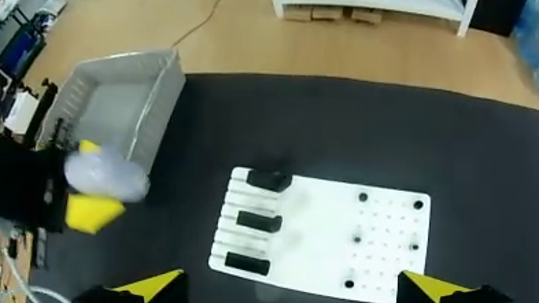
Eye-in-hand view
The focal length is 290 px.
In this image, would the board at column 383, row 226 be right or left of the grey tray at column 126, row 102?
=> right
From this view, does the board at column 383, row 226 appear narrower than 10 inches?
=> yes
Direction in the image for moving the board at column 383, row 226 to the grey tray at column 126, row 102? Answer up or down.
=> up
